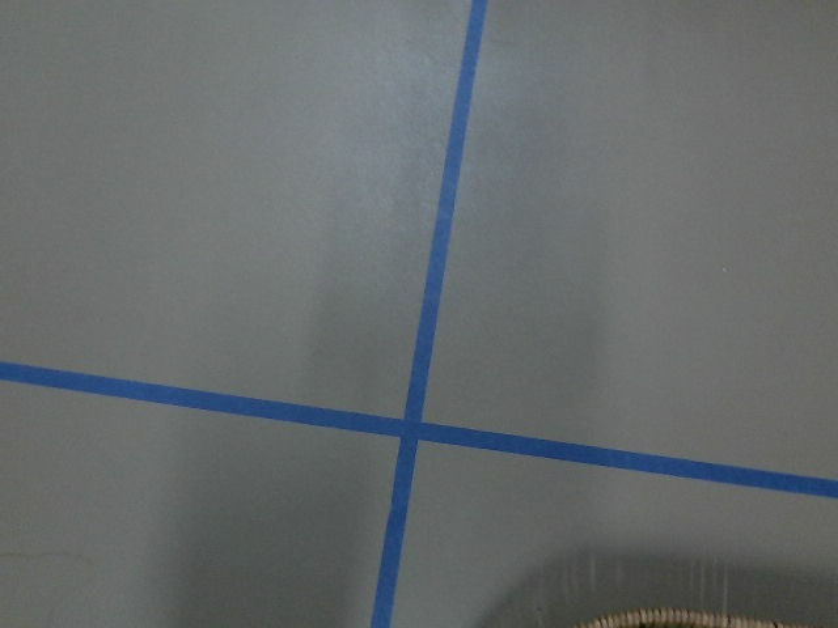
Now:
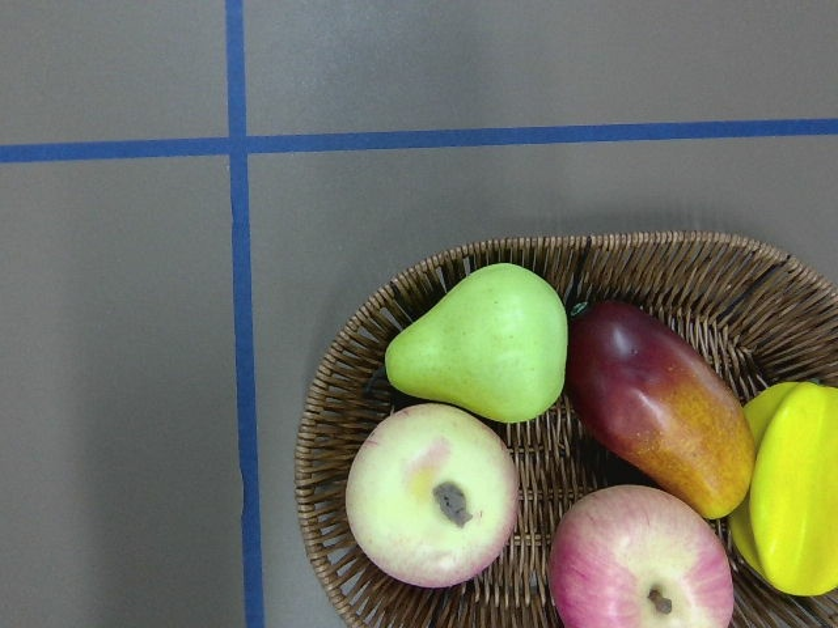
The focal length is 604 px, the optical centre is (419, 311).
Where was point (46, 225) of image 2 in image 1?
[207, 481]
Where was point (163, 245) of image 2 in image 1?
[317, 525]
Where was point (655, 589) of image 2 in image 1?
out of view
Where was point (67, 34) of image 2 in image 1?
[271, 292]
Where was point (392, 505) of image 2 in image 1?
out of view
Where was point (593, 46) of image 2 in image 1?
[783, 394]
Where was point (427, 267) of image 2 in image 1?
out of view
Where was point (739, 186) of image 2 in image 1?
out of view
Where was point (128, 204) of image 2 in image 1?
[293, 475]
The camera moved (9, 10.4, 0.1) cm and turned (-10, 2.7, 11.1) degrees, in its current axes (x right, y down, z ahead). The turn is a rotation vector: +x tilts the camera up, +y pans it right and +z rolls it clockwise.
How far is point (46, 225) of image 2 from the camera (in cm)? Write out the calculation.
In image 1: (207, 481)
Lens distortion: small
With the camera's turn undone = (207, 481) rotated by (10, -2.7, -11.1) degrees = (210, 413)
Shift in y = 413 - 225 = 188 px
Pixels from centre = 413 - 311 = 102 px
Depth = (focal length * move down - pixels from centre * move ahead) / shift = (604 * 10.4 - 102 * 0.1) / 188 = (6281.6 - 10.2) / 188 = 6271.4 / 188 = 33.4 cm
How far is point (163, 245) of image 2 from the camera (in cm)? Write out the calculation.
In image 1: (317, 525)
Lens distortion: small
With the camera's turn undone = (317, 525) rotated by (10, -2.7, -11.1) degrees = (325, 431)
Shift in y = 431 - 245 = 186 px
Pixels from centre = 431 - 311 = 120 px
Depth = (focal length * move down - pixels from centre * move ahead) / shift = (604 * 10.4 - 120 * 0.1) / 186 = (6281.6 - 12) / 186 = 6269.6 / 186 = 33.7 cm
